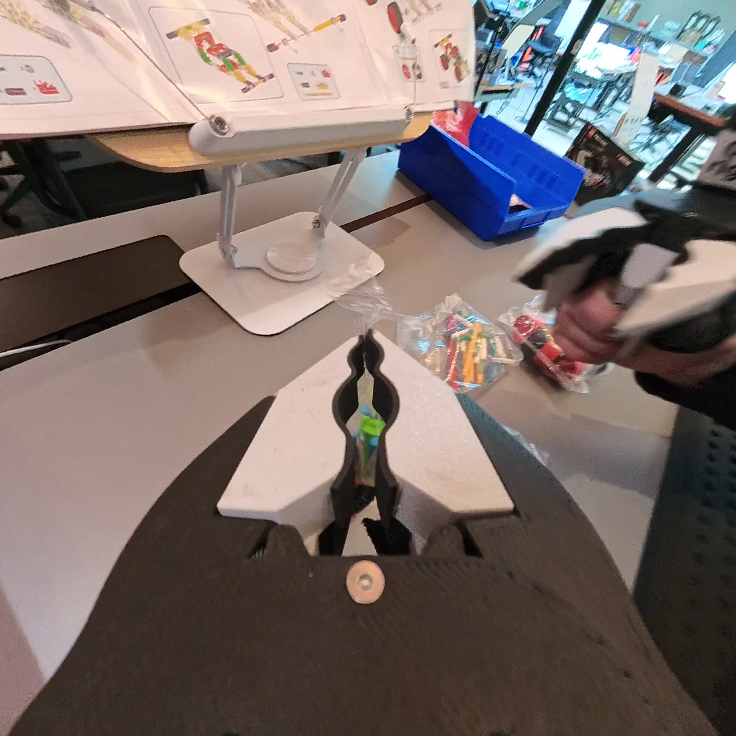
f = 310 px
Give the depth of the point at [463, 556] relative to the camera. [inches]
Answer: Roughly 2.2 in.
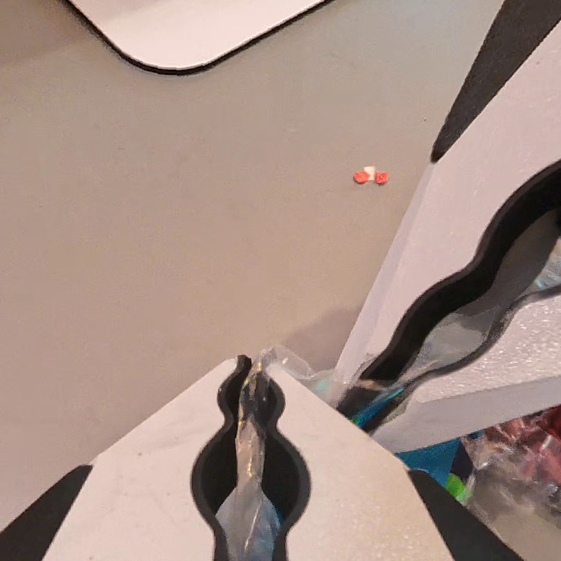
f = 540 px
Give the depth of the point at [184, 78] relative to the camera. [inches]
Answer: Roughly 10.6 in.
